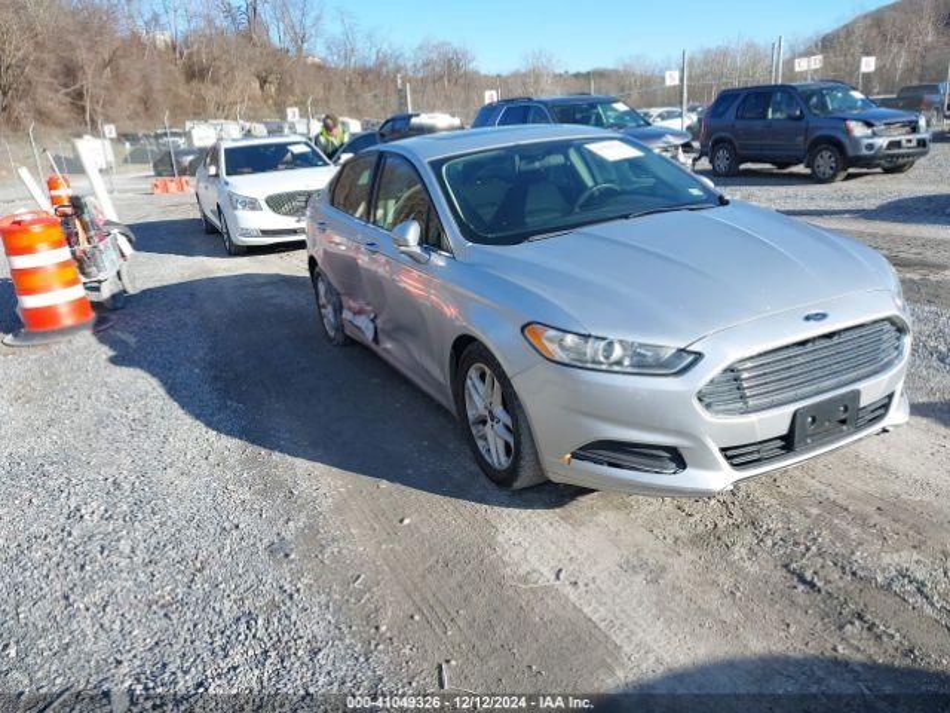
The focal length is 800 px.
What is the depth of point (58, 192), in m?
8.375
